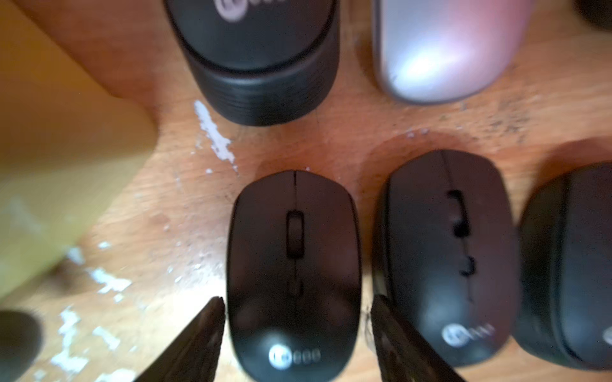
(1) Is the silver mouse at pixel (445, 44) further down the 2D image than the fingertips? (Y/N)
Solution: N
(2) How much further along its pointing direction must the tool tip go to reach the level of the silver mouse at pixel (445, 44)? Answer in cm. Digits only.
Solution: 2.8
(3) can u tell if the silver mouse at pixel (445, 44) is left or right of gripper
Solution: right
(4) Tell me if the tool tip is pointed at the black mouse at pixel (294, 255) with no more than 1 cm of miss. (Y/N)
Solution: N
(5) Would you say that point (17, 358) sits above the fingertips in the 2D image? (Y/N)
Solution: N
